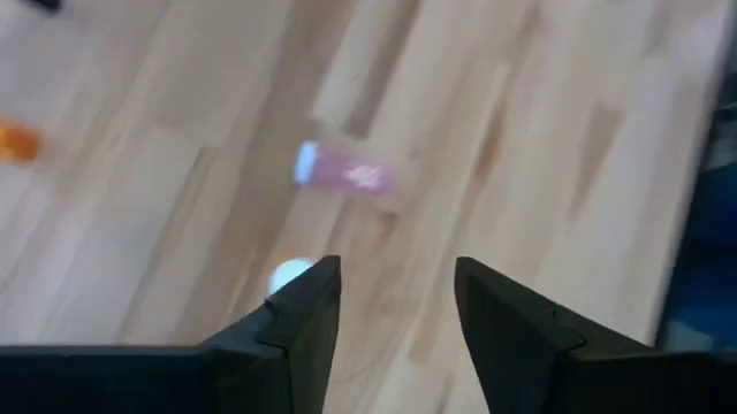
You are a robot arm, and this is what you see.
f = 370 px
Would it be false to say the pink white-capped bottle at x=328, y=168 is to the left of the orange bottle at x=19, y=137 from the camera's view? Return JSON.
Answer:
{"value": "yes"}
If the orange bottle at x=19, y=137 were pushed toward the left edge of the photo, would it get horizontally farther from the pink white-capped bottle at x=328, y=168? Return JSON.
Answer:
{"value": "yes"}
